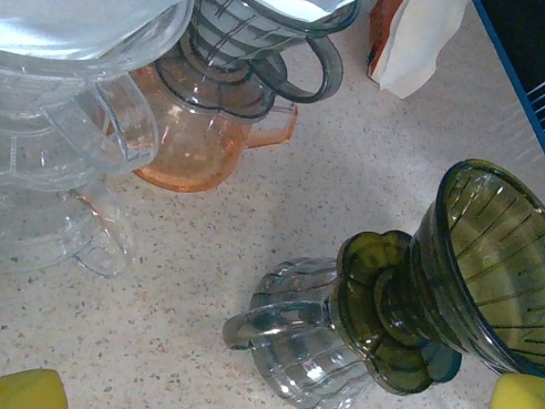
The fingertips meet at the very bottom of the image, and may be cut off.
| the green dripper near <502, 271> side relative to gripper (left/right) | right |
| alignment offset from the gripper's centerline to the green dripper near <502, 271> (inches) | right by 4.9, down by 2.0 |
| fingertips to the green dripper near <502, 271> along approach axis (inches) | 5.3 |
